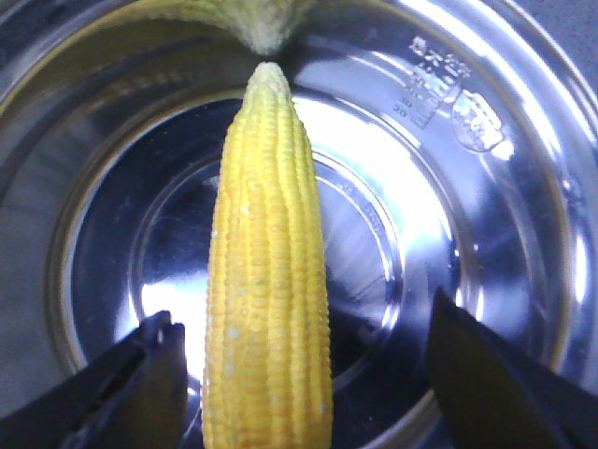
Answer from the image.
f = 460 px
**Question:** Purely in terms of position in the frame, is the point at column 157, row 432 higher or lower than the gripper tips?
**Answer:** lower

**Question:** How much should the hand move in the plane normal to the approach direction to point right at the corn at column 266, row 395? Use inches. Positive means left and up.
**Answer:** 0.5, -1.6

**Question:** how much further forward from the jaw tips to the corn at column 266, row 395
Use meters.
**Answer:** 0.027

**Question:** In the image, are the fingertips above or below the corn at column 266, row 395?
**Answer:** above

